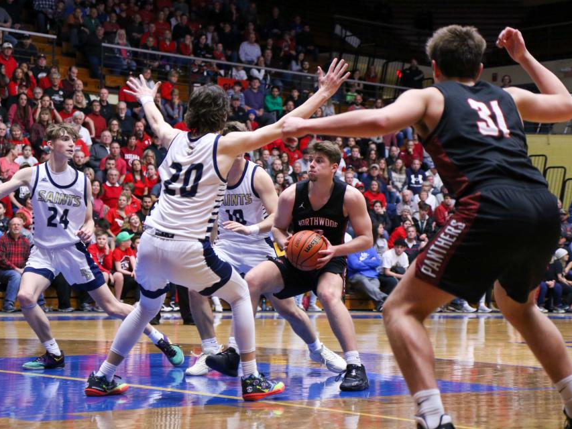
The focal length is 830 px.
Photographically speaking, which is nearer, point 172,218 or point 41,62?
point 172,218

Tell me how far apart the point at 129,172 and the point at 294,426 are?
1261cm

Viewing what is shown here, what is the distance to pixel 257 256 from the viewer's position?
719cm

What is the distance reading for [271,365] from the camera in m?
7.22

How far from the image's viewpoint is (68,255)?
718 cm

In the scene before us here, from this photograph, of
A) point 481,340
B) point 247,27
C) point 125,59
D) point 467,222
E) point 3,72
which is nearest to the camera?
point 467,222

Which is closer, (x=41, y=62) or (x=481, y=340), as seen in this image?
(x=481, y=340)

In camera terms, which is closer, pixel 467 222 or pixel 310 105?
pixel 467 222

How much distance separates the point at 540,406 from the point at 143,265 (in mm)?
2657

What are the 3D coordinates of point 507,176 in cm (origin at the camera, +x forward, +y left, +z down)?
(383, -102, -17)

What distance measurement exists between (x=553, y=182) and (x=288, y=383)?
68.9 ft

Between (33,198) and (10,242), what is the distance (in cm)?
712

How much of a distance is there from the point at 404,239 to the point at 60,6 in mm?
9569

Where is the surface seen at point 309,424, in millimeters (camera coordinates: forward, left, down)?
(4490, -126, 1133)

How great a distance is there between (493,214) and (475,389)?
2546mm

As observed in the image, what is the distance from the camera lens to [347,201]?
21.9 feet

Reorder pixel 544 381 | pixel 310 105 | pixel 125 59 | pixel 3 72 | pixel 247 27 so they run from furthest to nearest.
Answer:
pixel 247 27, pixel 125 59, pixel 3 72, pixel 544 381, pixel 310 105

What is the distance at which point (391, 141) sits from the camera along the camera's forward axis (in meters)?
23.0

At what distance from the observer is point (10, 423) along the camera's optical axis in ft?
14.5

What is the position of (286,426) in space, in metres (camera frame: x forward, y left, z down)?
(4.43, 0.00, 1.13)

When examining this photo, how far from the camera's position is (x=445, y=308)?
1813cm

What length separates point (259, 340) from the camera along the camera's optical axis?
32.0 feet

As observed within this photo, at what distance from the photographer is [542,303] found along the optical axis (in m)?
19.4
